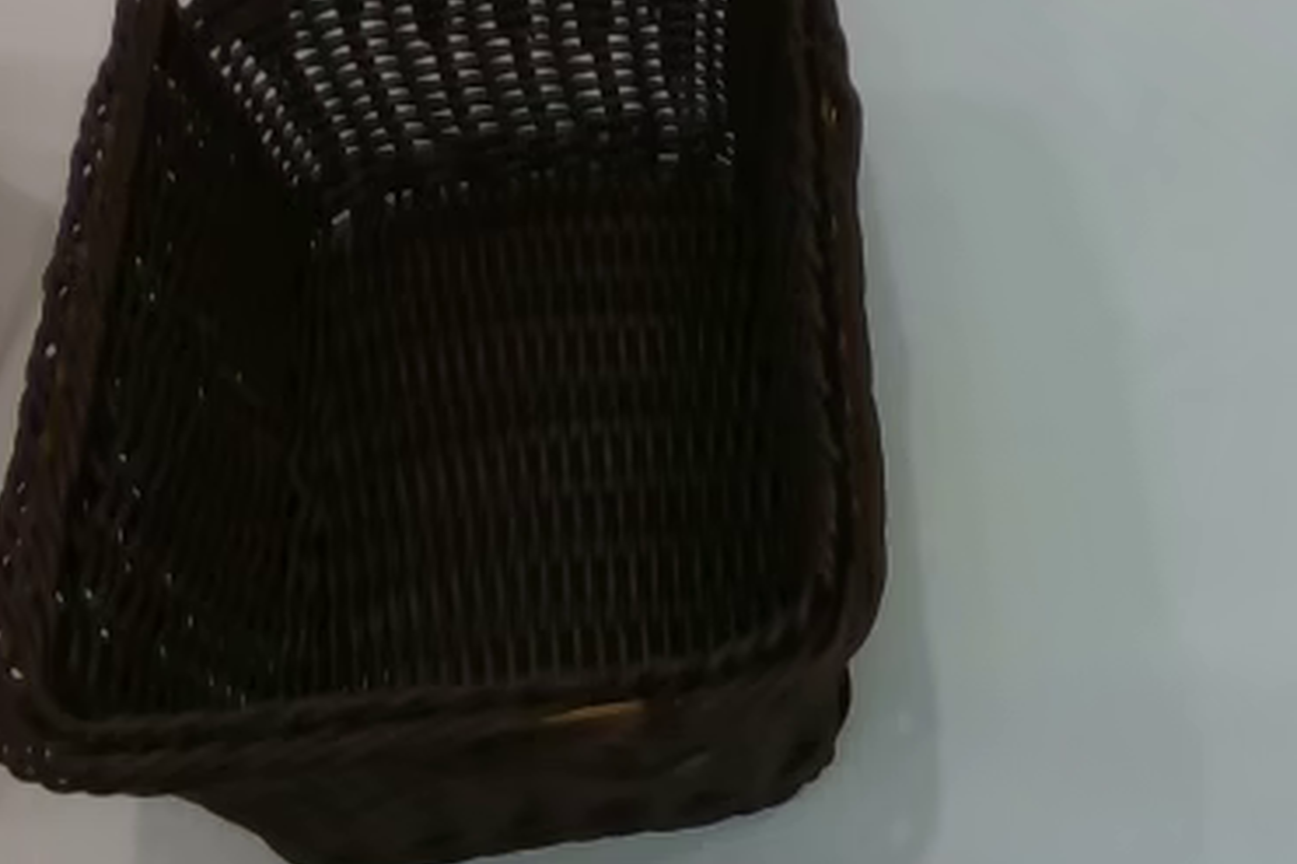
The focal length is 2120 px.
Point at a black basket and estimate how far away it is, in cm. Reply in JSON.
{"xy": [449, 344], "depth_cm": 62.0}
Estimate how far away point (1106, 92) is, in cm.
67.2
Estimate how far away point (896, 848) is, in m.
0.526
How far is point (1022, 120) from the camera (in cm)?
66.6
